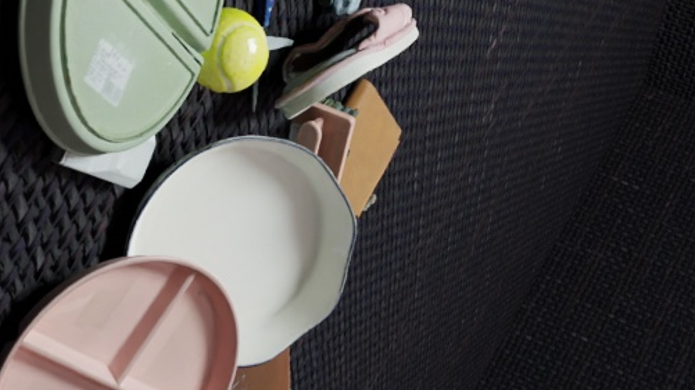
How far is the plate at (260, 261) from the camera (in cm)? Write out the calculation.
Opposite edges: (173, 165), (328, 317)
Real size across the line of sight ≈ 18.0 cm
Size in pixels = √((328 - 173)² + (317 - 165)²) = 217 px
Focal length ≈ 1270 px
Distance = focal length · real size / size in pixels = 1270 · 18.0 / 217 = 105.3 cm
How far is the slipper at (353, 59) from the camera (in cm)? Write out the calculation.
Opposite edges: (275, 104), (416, 20)
Real size across the line of sight ≈ 15.1 cm
Size in pixels = √((416 - 275)² + (104 - 20)²) = 164 px
Distance = focal length · real size / size in pixels = 1270 · 15.1 / 164 = 116.9 cm
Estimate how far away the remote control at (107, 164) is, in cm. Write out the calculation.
Opposite edges: (59, 164), (155, 148)
Real size across the line of sight ≈ 7.0 cm
Size in pixels = √((155 - 59)² + (164 - 148)²) = 97 px
Distance = focal length · real size / size in pixels = 1270 · 7.0 / 97 = 91.6 cm
